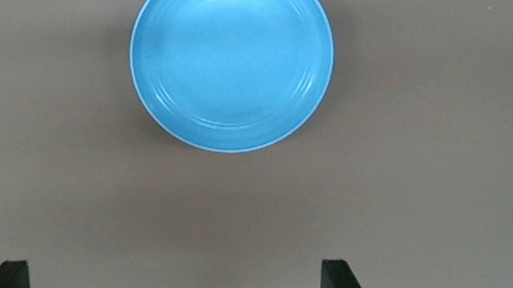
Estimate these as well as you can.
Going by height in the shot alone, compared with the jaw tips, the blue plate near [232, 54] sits higher.
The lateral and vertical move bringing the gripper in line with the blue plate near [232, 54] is 0.035 meters to the right and 0.063 meters up.
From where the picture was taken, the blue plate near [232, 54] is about 0.499 meters away.
